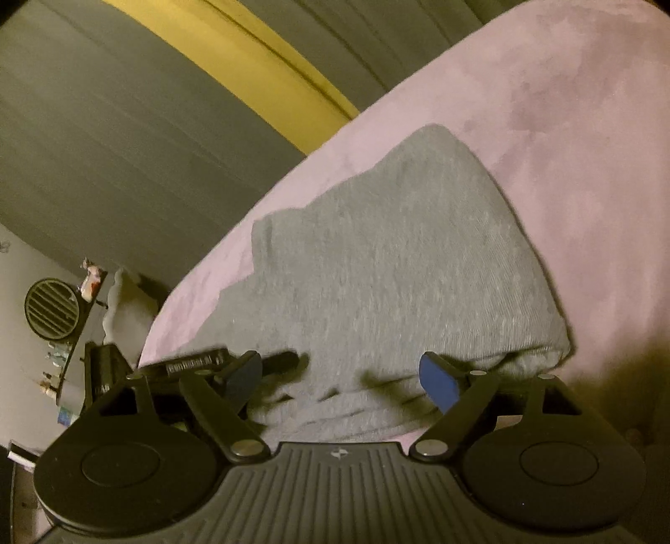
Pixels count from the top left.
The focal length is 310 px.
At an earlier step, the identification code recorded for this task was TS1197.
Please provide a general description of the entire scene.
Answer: A folded grey cloth lies on a soft pink surface, with the two fingers of a black gripper in the foreground. Behind it hangs what appears to be grey fabric with a broad yellow band. At the left, a round slatted object and several small items stand near a pale wall, and the view is tilted.
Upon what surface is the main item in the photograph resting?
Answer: A soft pink cover, apparently on a bed.
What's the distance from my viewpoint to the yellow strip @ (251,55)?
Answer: Seen from the camera, the yellow strip @ (251,55) lies at a depth of 32.8 in.
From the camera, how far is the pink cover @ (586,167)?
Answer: The pink cover @ (586,167) lies at roughly 6.0 in from the camera.
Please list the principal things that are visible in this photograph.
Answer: A folded grey cloth, a pink cover, a grey and yellow fabric backdrop, a round slatted object, a pale cushion-like item and a black gripper are visible.
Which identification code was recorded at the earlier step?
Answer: TS1197.
